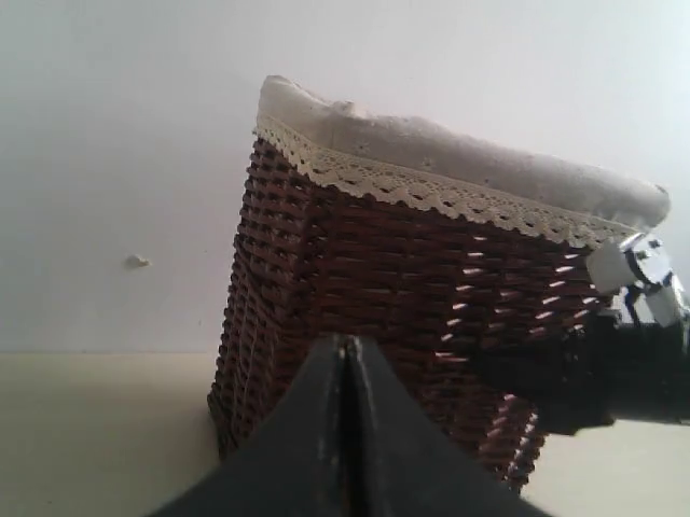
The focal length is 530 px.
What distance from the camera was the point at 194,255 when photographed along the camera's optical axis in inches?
25.36

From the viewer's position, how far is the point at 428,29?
0.656 meters

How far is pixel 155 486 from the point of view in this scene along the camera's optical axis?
477 millimetres

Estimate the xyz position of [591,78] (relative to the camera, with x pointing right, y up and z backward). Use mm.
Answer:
(364, 229, -787)

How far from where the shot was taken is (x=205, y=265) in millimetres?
655

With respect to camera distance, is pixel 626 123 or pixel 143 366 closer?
pixel 143 366

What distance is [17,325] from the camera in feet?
1.951

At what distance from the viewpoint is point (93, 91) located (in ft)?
1.762

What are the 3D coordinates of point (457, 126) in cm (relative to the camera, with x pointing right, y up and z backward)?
(15.6, 14.7, -72.5)

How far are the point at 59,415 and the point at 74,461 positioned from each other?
0.068 metres

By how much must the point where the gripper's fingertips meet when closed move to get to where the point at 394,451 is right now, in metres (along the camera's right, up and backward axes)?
(0.005, 0.002, 0.046)

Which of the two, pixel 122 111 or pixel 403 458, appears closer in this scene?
pixel 403 458

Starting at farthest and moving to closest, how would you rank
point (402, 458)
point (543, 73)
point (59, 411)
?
point (543, 73), point (59, 411), point (402, 458)

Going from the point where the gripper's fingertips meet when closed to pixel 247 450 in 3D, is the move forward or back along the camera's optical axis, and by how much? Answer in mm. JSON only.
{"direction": "back", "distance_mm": 48}

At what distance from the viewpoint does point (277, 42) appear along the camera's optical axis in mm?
590

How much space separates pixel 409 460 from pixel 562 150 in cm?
82.8

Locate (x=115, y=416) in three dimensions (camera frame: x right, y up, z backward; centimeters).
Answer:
(-23.2, -18.7, -54.8)

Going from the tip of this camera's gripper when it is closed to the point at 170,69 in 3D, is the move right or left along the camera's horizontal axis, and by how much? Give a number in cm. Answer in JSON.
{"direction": "left", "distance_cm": 18.1}

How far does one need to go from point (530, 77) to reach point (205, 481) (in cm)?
77.5

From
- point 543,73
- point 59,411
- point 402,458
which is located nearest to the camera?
point 402,458

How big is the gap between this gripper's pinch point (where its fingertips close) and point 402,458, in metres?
0.049

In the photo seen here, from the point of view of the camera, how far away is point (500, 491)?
6.4cm

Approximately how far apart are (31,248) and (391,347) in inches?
16.38

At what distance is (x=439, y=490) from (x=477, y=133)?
721mm

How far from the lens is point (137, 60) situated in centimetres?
54.2

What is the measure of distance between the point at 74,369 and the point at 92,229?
16.1 cm

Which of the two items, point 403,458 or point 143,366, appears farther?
point 143,366
